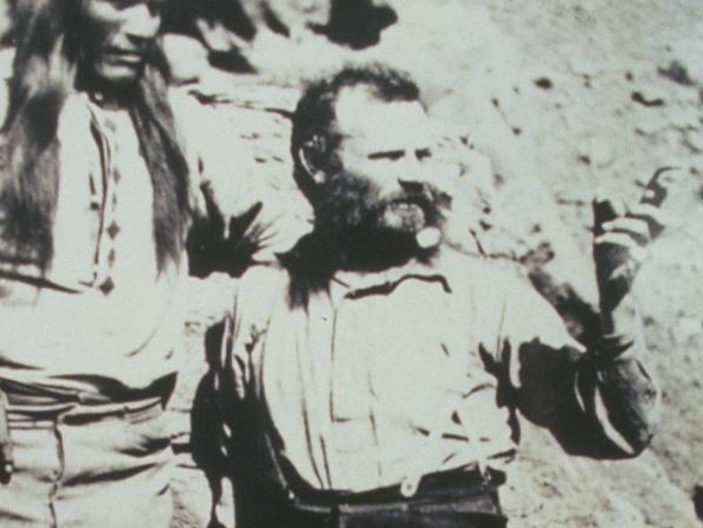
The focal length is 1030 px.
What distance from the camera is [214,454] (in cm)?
222

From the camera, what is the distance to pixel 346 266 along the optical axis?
2186 millimetres

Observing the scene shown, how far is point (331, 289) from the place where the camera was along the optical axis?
7.11ft

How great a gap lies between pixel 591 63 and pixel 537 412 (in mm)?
1097

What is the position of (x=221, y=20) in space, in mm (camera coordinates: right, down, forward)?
(-322, -604, 2572)

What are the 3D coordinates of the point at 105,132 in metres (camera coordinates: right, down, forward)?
(-0.51, -0.28, 2.17)

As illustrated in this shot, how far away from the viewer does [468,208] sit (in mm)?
2496

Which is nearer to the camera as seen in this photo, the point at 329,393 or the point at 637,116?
the point at 329,393

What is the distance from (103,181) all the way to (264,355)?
494 millimetres

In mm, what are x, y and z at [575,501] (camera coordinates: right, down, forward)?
(508, 538, 2335)

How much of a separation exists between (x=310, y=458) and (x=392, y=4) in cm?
122

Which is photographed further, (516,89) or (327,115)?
(516,89)

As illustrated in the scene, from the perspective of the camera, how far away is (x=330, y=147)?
86.2 inches

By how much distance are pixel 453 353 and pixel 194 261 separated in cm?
62

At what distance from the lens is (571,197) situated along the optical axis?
264cm

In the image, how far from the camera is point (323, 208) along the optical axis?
7.18 feet

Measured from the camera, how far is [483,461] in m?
2.05

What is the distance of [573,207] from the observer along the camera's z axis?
2.63m

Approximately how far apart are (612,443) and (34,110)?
1.33m

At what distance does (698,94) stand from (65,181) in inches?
66.4

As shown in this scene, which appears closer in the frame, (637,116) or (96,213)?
(96,213)
